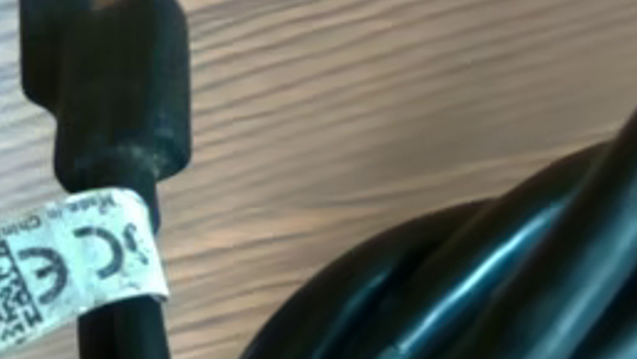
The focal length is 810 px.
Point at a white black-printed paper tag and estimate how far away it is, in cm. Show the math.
Position in the image: (3, 278)
Endpoints: (13, 216), (45, 333)
Size in the image = √((45 − 13)² + (333 − 216)²) = 121 px
Actual size ≈ 1.2 cm
Depth = focal length × actual size ÷ size in the image = 810 × 1.2 ÷ 121 = 8.0 cm
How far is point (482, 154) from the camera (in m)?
0.441
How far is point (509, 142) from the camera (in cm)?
45.2
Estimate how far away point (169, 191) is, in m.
0.342
